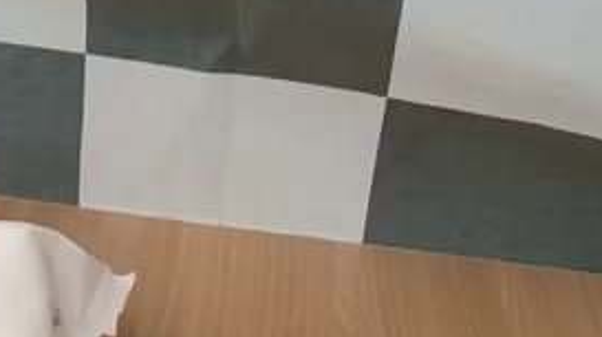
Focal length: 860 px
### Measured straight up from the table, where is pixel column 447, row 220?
Measured up from the table, pixel column 447, row 220 is at 0.020 m.

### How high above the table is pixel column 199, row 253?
Measured up from the table, pixel column 199, row 253 is at 0.000 m.

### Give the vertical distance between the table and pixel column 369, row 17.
Relative to the table, the height of pixel column 369, row 17 is 0.126 m.

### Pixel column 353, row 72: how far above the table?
Relative to the table, the height of pixel column 353, row 72 is 0.095 m.

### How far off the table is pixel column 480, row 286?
Relative to the table, the height of pixel column 480, row 286 is 0.000 m.

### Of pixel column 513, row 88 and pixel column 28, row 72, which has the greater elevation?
Of pixel column 513, row 88 and pixel column 28, row 72, pixel column 513, row 88 is higher.

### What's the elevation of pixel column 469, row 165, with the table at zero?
Relative to the table, the height of pixel column 469, row 165 is 0.053 m.

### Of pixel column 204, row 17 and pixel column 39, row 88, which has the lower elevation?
The one that's lower is pixel column 39, row 88.

